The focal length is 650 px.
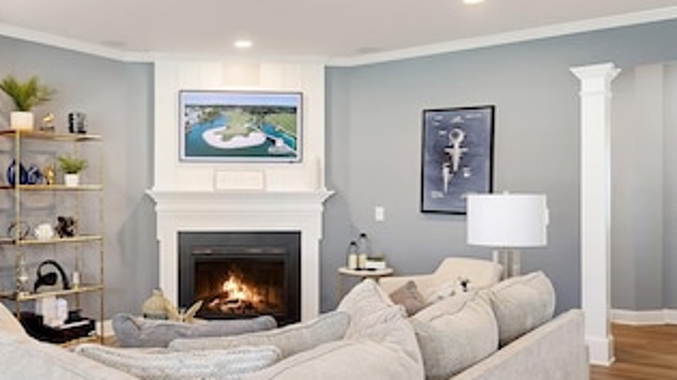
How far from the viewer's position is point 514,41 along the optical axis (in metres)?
5.42

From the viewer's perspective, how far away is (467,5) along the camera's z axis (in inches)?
178

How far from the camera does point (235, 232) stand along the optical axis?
5839 mm

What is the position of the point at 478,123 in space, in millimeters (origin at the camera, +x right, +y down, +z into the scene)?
(1134, -553, 5627)

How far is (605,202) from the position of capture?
5.04 metres

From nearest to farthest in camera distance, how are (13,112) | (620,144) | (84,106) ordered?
(13,112) < (84,106) < (620,144)

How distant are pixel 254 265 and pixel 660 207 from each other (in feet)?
13.3

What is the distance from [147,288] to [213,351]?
440 centimetres

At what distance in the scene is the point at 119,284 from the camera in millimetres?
5560

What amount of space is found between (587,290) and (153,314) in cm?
317

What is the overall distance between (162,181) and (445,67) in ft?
8.80

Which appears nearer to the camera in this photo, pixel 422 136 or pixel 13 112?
pixel 13 112

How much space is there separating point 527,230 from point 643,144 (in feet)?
13.2

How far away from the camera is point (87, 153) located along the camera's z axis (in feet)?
17.8

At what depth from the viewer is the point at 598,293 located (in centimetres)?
503

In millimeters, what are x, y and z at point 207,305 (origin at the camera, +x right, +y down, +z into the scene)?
(-1199, 1051, 5793)

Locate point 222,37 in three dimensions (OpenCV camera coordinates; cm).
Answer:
(-94, -122, 516)

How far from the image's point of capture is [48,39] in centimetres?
500

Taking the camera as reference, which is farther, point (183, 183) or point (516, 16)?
point (183, 183)

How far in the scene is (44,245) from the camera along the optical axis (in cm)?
502

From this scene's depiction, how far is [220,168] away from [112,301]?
1520 mm

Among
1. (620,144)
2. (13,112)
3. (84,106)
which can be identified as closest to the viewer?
(13,112)

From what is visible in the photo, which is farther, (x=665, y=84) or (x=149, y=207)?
(x=665, y=84)
